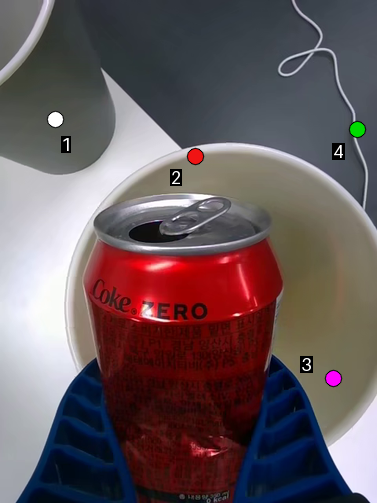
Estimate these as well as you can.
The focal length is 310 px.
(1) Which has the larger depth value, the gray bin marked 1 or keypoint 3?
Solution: gray bin marked 1
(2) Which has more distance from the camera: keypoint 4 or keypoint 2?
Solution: keypoint 4
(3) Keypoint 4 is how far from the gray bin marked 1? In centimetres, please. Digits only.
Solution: 40.4
